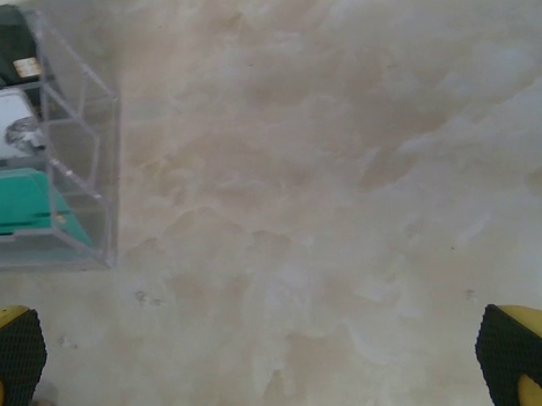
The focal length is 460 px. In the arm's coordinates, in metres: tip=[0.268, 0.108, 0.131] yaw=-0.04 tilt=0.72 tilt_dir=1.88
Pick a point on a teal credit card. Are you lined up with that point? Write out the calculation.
Teal credit card: pixel (1, 203)
Going straight down, the gripper lands at: (336, 290)
Error right in the picture ~ -0.154 m
Error up in the picture ~ 0.041 m
Picture right, in the arm's axes = (cos(yaw), sin(yaw)) = (cos(-0.04), sin(-0.04)) = (0.999, -0.040)
Picture up, in the arm's axes = (-sin(yaw), cos(yaw)) = (0.040, 0.999)
Move = error right * picture right + error up * picture up = -0.154 * (0.999, -0.040) + 0.041 * (0.040, 0.999) = (-0.152, 0.047) m
New position = tip + move = (0.268, 0.108) + (-0.152, 0.047) = (0.116, 0.155) m
Length of the move = sqrt((-0.152)**2 + 0.047**2) = 0.159 m
Lined up (within 0.02 m)? 0.159 >= 0.02, so no
